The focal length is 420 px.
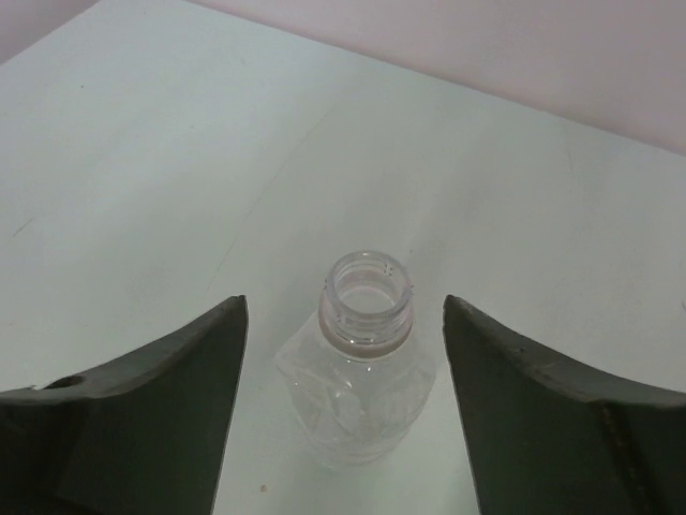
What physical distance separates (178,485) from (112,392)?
0.035 m

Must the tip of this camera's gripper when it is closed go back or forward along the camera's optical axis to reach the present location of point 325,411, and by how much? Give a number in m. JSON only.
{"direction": "forward", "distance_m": 0.154}

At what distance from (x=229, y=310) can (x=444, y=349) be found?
229 mm

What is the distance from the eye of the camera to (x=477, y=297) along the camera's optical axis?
346 mm

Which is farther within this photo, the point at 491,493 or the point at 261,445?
the point at 261,445

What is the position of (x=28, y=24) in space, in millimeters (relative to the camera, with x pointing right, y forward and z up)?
(-453, 590, 334)

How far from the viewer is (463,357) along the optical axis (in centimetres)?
12.5

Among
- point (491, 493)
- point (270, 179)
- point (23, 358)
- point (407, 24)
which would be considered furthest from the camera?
point (407, 24)

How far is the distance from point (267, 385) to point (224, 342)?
204 mm

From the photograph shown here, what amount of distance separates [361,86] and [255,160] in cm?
15.9

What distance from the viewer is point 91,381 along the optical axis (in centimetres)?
7.8

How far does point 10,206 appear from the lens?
16.29 inches

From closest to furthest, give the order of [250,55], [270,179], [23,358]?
[23,358] < [270,179] < [250,55]

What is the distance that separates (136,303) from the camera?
353 mm

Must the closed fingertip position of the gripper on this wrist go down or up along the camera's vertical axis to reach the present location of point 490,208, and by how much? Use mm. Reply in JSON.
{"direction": "up", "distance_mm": 65}

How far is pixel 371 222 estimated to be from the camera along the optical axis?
1.274 ft

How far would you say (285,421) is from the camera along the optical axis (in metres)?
0.301

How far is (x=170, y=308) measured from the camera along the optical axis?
350 mm

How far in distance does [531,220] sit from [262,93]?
0.328 meters

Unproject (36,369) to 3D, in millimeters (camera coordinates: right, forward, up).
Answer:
(-245, 326, -86)

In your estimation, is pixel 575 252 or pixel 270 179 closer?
pixel 575 252

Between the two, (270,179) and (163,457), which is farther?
(270,179)

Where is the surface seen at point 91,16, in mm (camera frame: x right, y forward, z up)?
(-365, 591, 347)

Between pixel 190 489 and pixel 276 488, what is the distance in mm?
206

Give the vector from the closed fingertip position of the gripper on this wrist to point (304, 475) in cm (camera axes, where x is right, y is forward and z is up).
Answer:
(-2.8, 13.3, -12.9)

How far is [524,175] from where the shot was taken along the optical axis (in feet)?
1.351

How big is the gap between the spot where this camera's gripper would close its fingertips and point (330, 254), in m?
0.224
